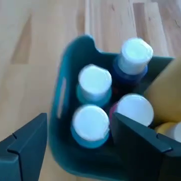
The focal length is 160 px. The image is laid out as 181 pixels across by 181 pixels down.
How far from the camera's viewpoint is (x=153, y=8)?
0.312 metres

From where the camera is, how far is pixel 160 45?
0.280 m

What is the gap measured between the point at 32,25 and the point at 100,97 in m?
0.229

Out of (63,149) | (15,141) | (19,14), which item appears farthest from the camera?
(19,14)

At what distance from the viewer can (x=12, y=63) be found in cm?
25.9

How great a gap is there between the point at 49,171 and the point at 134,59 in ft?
0.540

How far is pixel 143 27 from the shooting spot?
29.4cm

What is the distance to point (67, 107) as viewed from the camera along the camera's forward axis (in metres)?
0.187

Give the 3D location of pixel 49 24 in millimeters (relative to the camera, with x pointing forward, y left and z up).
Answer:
(293, 77, 121)

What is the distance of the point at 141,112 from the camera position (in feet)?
0.427

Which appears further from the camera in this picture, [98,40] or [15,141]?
[98,40]

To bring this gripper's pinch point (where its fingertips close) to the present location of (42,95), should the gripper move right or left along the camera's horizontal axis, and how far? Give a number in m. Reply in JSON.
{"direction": "left", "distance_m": 0.068}

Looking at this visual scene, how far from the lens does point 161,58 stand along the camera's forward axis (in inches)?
8.18

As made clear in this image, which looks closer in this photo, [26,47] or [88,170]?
[88,170]

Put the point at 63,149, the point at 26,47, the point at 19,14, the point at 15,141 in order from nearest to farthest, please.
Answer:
the point at 15,141 → the point at 63,149 → the point at 26,47 → the point at 19,14

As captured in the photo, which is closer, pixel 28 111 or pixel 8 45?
pixel 28 111

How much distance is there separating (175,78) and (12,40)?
266 millimetres

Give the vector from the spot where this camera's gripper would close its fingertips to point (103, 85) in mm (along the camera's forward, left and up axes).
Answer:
(29, -16, 23)

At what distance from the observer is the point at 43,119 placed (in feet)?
0.289

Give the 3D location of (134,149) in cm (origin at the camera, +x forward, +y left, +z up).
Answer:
(8.1, -2.0, -2.8)

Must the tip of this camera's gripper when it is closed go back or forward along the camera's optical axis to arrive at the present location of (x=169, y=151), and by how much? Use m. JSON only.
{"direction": "back", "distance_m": 0.046}

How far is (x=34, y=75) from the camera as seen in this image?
0.251 meters

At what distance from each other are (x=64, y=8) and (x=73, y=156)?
27.1 centimetres

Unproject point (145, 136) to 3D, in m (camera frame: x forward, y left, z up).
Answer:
(0.076, -0.024, -0.020)

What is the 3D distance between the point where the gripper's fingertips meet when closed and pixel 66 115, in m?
0.078

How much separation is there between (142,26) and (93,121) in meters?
0.232

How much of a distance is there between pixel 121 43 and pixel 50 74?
0.424ft
